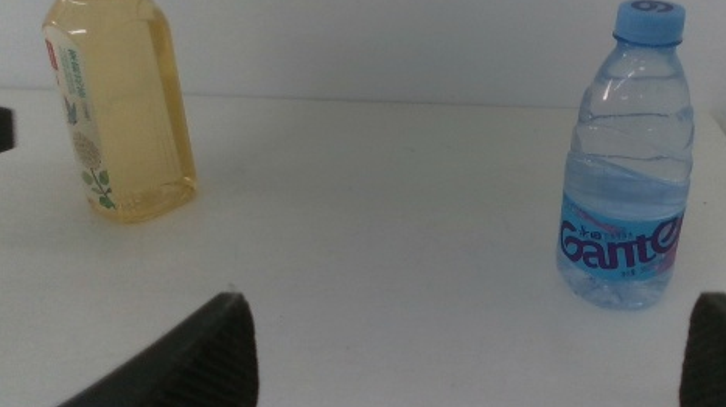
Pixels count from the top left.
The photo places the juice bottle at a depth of 40.6 cm.
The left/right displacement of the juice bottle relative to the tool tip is 19.5 cm left.
